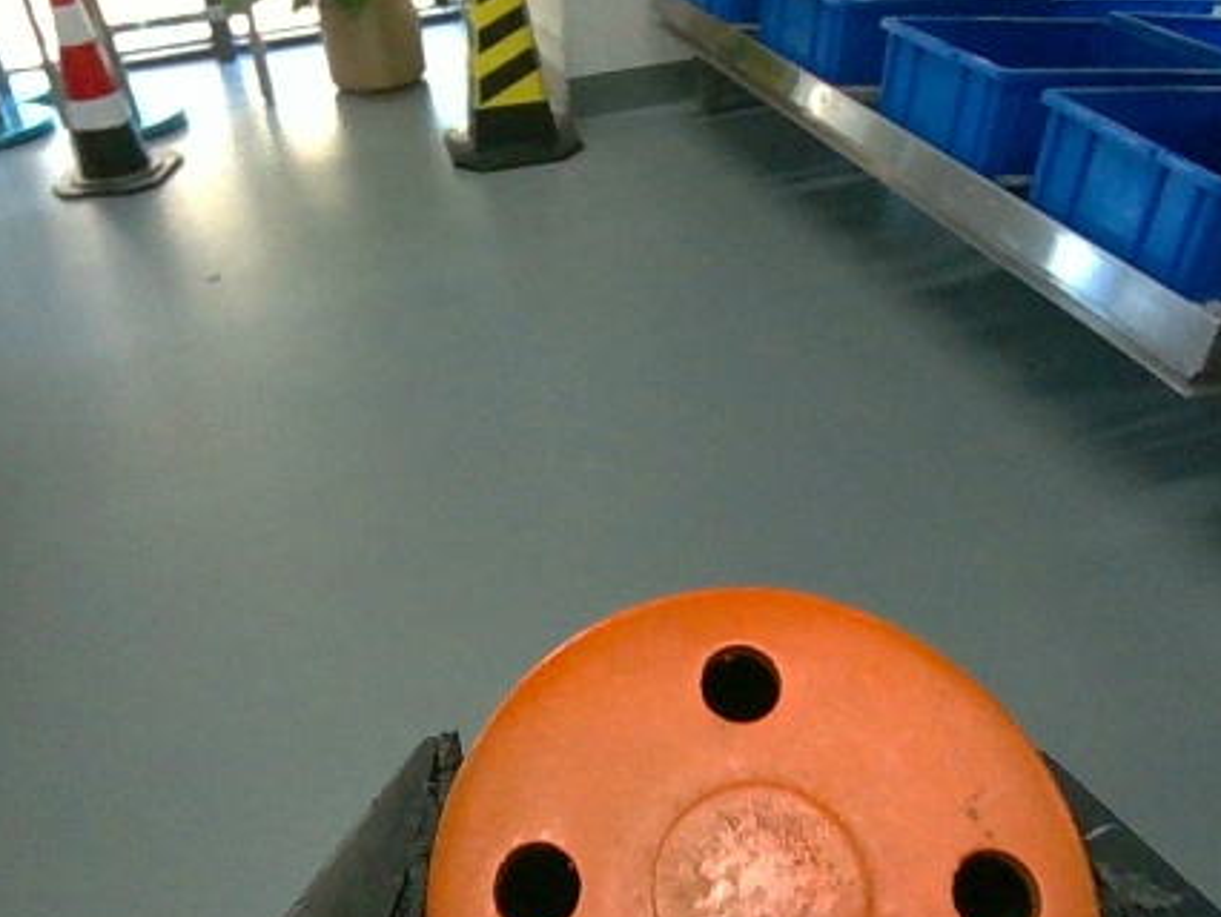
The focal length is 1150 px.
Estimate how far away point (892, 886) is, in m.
0.069
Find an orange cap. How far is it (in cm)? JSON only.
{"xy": [760, 872], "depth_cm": 6.9}
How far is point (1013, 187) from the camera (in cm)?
178.8
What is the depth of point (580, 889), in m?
0.071
